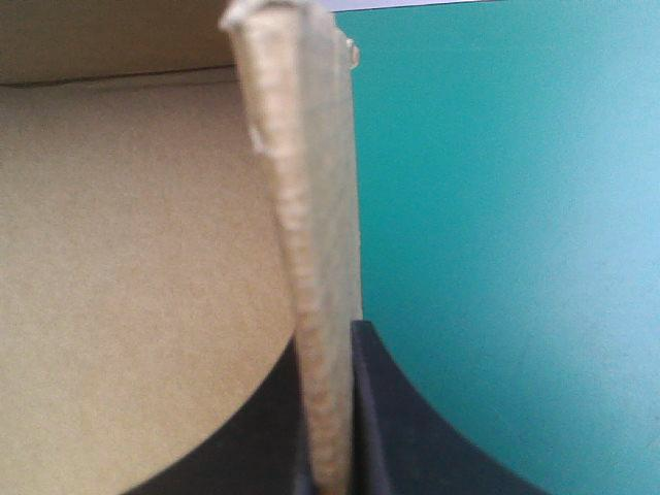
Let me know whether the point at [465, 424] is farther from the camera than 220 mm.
yes
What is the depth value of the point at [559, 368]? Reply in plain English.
Roughly 320 mm from the viewpoint.
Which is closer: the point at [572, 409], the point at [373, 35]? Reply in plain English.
The point at [572, 409].
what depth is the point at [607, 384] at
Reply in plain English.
Close to 306 mm.
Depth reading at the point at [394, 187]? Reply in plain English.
Somewhere near 421 mm.
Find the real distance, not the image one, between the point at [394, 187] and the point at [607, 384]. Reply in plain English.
Roughly 204 mm in a straight line.
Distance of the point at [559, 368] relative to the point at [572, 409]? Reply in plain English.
approx 24 mm
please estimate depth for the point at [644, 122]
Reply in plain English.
345 mm from the camera.
